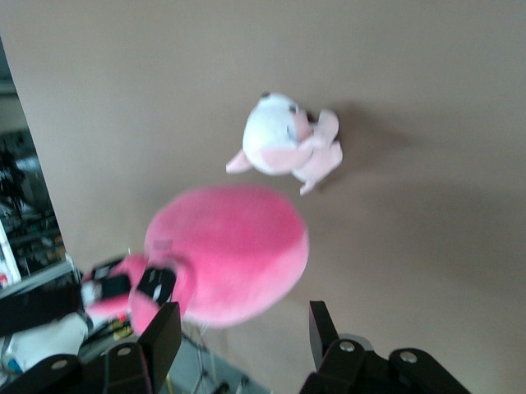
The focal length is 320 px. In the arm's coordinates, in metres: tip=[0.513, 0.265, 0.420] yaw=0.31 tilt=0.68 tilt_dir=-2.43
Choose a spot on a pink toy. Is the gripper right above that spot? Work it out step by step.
Pink toy: at (227, 246)
Spot straight below the gripper: (419, 156)
Error right in the image ≈ -0.110 m
Error up in the image ≈ -0.045 m
Image right, in the arm's axes = (cos(yaw), sin(yaw)) = (cos(0.31), sin(0.31)) = (0.952, 0.305)
Image up, in the arm's axes = (-sin(yaw), cos(yaw)) = (-0.305, 0.952)
Move = error right · image right + error up · image up = -0.110 · (0.952, 0.305) + (-0.045) · (-0.305, 0.952) = (-0.091, -0.076) m
New position = tip + move = (0.513, 0.265) + (-0.091, -0.076) = (0.422, 0.189) m
Distance to move = √((-0.091)² + (-0.076)²) = 0.119 m
Lined up (within 0.02 m)? 0.119 ≥ 0.02, so no
